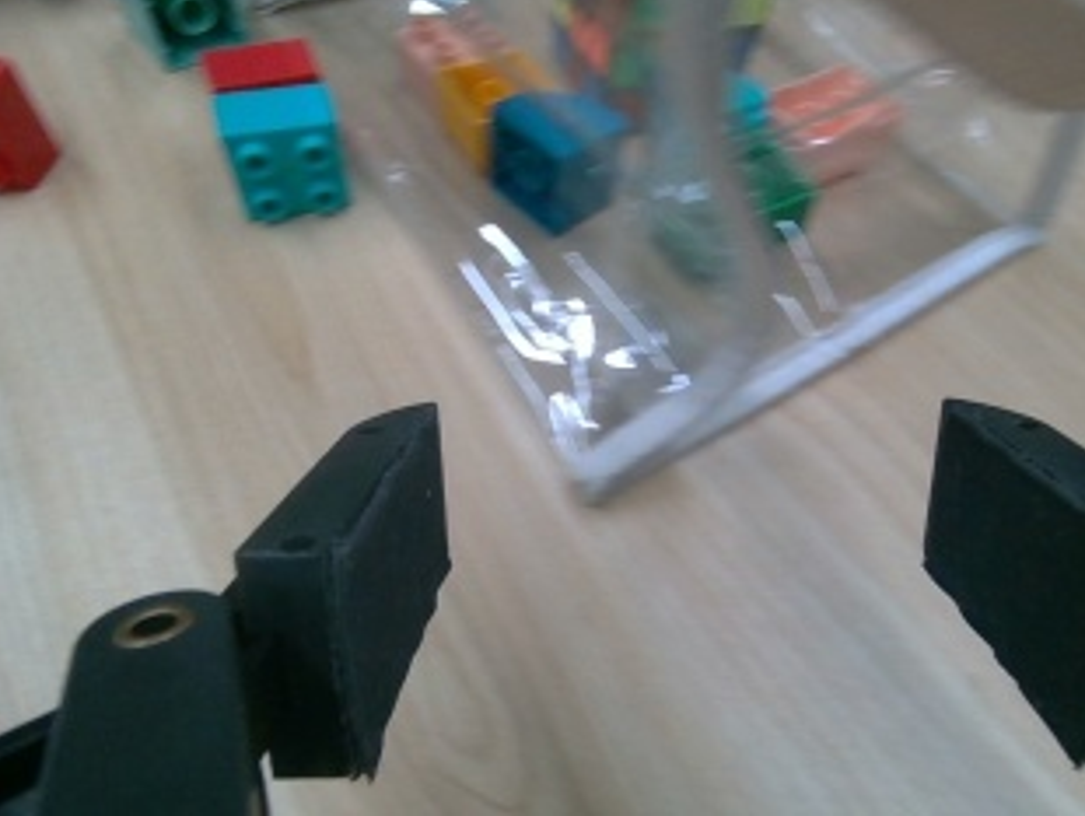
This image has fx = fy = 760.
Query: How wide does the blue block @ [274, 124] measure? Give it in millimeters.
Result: 30 millimeters.
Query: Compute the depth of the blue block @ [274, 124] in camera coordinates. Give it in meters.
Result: 0.210 meters.
